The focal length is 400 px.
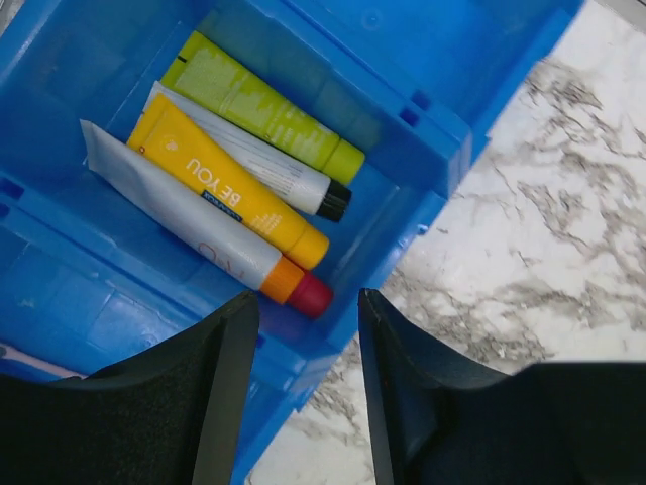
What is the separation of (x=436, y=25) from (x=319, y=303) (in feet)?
0.766

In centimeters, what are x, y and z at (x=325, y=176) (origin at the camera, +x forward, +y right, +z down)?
(28.6, -0.1, -5.2)

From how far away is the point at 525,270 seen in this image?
1.147 ft

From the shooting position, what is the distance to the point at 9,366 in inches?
11.10

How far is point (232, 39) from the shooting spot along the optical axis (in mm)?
251

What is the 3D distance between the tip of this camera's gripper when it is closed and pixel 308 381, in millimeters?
105

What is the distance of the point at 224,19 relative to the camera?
0.230 m

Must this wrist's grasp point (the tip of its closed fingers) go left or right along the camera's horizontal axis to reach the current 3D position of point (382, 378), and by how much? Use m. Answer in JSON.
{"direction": "right", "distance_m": 0.021}

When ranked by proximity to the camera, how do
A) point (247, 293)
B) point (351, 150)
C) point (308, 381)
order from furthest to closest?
1. point (351, 150)
2. point (308, 381)
3. point (247, 293)

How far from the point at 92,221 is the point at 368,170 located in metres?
0.196

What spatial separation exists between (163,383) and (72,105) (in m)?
0.222

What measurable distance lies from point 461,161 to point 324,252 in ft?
0.359

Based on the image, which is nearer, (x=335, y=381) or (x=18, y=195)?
(x=18, y=195)

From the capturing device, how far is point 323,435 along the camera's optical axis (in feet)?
1.116

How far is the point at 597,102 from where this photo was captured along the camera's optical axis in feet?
1.117

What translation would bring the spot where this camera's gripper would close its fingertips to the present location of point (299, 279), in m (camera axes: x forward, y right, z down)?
(0.116, -0.011, 0.003)

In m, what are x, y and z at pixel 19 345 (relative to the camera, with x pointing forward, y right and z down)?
(0.289, -0.227, 0.072)

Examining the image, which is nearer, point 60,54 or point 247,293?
point 247,293

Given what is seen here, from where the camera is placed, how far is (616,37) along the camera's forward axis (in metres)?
0.336

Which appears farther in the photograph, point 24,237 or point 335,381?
point 335,381

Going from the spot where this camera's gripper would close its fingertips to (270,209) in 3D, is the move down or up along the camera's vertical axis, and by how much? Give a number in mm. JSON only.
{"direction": "up", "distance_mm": 44}

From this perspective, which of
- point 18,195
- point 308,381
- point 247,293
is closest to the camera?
point 247,293

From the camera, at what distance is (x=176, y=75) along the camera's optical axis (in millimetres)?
274

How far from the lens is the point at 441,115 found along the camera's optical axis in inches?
8.14

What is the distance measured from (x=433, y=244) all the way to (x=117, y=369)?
29.0cm

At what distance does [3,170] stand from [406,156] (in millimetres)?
209

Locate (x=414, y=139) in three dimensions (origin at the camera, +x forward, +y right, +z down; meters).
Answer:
(0.215, 0.048, -0.059)
